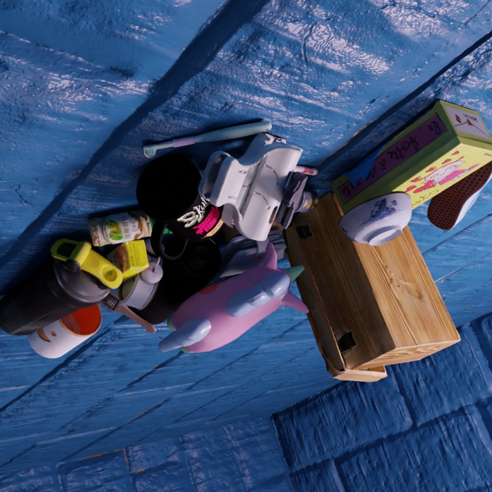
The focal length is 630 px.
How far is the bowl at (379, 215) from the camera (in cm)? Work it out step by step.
Opposite edges: (341, 229), (410, 197)
Physical span parallel to the image plane ≈ 11.3 cm
Span in pixels = √((410 − 341)² + (229 − 197)²) = 76 px
Depth = focal length × physical span / span in pixels = 630 × 11.3 / 76 = 93.7 cm
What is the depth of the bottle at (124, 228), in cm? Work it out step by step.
Opposite edges: (89, 234), (153, 221)
Physical span parallel to the image plane ≈ 8.7 cm
Span in pixels = √((153 − 89)² + (234 − 221)²) = 65 px
Depth = focal length × physical span / span in pixels = 630 × 8.7 / 65 = 84.3 cm
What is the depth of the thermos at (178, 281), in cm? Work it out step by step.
Opposite edges: (137, 314), (217, 245)
Physical span parallel to the image plane ≈ 16.9 cm
Span in pixels = √((217 − 137)² + (314 − 245)²) = 106 px
Depth = focal length × physical span / span in pixels = 630 × 16.9 / 106 = 100.4 cm
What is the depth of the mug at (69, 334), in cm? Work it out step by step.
Opposite edges: (32, 349), (101, 314)
Physical span parallel to the image plane ≈ 12.9 cm
Span in pixels = √((101 − 32)² + (349 − 314)²) = 77 px
Depth = focal length × physical span / span in pixels = 630 × 12.9 / 77 = 105.5 cm
